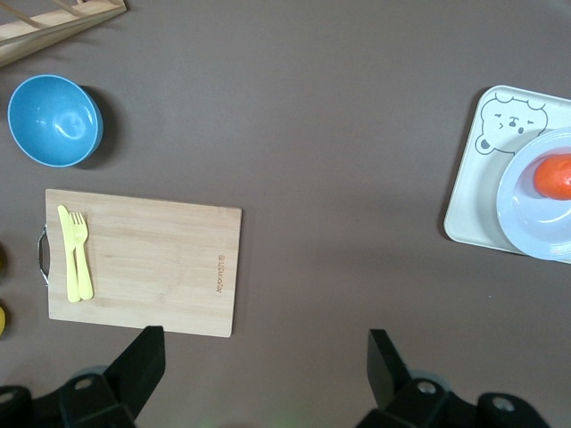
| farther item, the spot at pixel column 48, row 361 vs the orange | the spot at pixel column 48, row 361 |
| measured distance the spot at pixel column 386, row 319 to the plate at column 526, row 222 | 302 millimetres |
